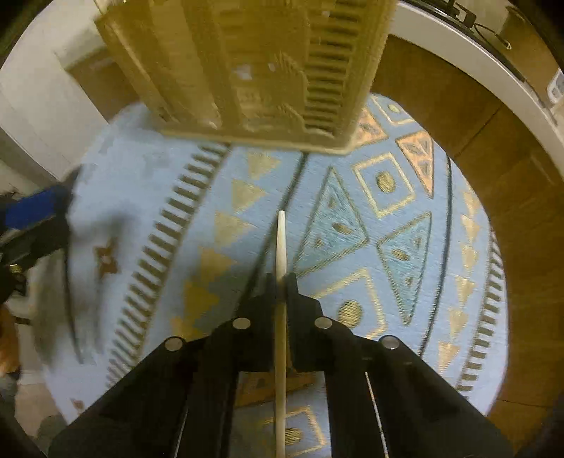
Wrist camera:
Calculate the distance from pixel column 300, row 114 to pixel column 252, row 259.
Options: 8.6 inches | 1.8 inches | 18.4 inches | 4.0 inches
Answer: 4.0 inches
Given 20 inches, is pixel column 369, row 152 nearer the camera than that?
Options: No | Yes
Answer: Yes
As seen in the photo, which lies farther from the camera: pixel column 387, row 146 or pixel column 234, row 112?
Options: pixel column 387, row 146 | pixel column 234, row 112
Answer: pixel column 387, row 146
Estimate the true distance between pixel column 369, row 152 and pixel column 332, row 99.
Options: 5.3 inches | 1.3 inches | 10.9 inches | 2.6 inches
Answer: 2.6 inches
Which sits closer to the camera, pixel column 300, row 71 or pixel column 252, row 259, in this frame?
Options: pixel column 300, row 71 | pixel column 252, row 259
Answer: pixel column 300, row 71
